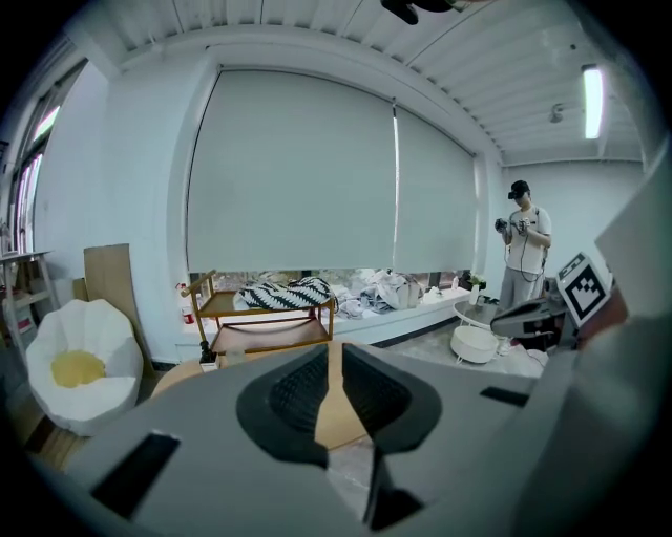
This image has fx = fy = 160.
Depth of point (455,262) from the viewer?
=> Depth: 1.880 m.
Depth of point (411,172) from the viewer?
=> Depth: 1.383 m.
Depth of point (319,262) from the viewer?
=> Depth: 1.240 m.
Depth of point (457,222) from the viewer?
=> Depth: 1.767 m.
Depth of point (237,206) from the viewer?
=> Depth: 0.963 m.
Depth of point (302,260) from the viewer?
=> Depth: 1.192 m.
